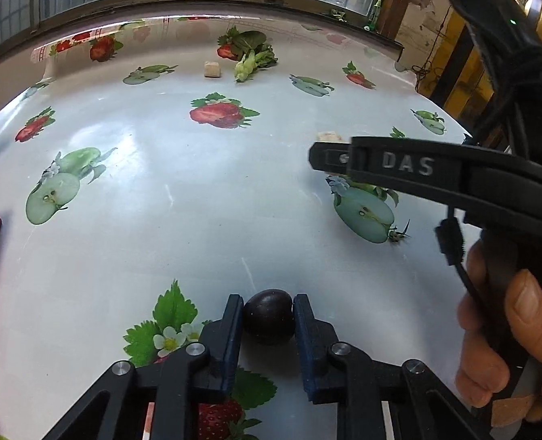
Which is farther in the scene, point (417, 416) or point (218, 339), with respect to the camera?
point (218, 339)

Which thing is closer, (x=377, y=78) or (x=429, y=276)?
(x=429, y=276)

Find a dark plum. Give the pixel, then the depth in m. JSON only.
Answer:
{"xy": [268, 316], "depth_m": 0.104}

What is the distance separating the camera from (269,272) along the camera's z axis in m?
0.146

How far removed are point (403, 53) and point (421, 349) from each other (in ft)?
4.715

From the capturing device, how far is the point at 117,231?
14.1 centimetres

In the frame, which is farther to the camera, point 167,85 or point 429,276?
point 167,85

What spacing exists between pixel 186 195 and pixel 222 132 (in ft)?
0.289

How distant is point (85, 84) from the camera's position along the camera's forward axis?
280 millimetres

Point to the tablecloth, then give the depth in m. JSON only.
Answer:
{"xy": [158, 235], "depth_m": 0.145}

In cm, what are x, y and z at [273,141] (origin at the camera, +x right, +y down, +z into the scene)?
(0.2, -7.6, 23.1)

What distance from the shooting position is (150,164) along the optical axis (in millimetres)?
183

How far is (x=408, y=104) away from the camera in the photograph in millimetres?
444

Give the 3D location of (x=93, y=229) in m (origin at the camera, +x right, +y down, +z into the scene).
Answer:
(-0.120, 0.004, 0.138)

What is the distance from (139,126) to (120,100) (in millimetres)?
89

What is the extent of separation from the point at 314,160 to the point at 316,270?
0.072m

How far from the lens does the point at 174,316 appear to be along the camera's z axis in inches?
4.63

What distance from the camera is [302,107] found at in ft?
0.965

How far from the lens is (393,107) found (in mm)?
401
